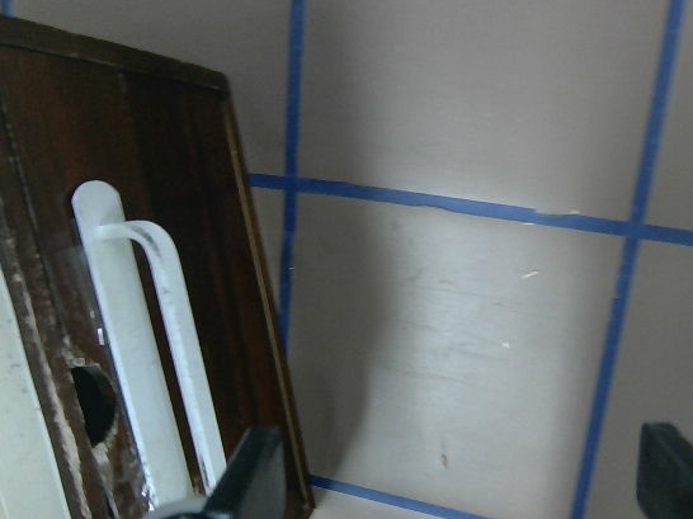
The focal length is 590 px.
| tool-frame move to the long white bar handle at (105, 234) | left by 16 cm, up by 4 cm and forward by 13 cm |
